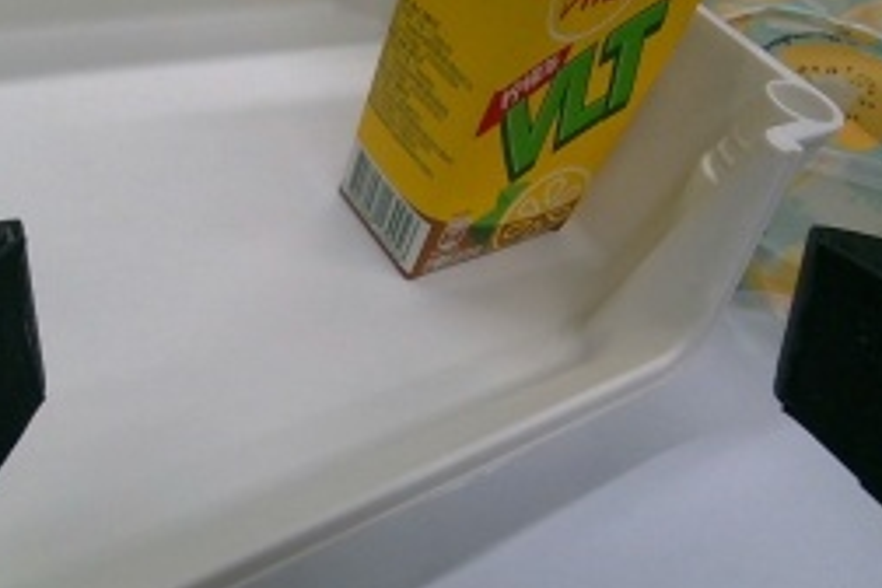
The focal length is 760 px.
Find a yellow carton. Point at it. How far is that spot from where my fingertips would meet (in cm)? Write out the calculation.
Where the fingertips would meet: at (429, 292), depth: about 11.2 cm
Yellow carton: at (537, 50), depth: about 17.3 cm
Forward = object depth - fingertip depth = 17.3 - 11.2 = 6.1 cm
Right of the fingertips: about 3.1 cm
Down from the fingertips: about -5.2 cm
Straight-line distance = sqrt(forward^2 + right^2 + down^2) = sqrt(6.1^2 + 3.1^2 + (-5.2)^2) = 8.6 cm
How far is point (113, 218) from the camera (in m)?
0.210
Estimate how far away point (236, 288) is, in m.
0.203
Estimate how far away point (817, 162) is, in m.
0.209
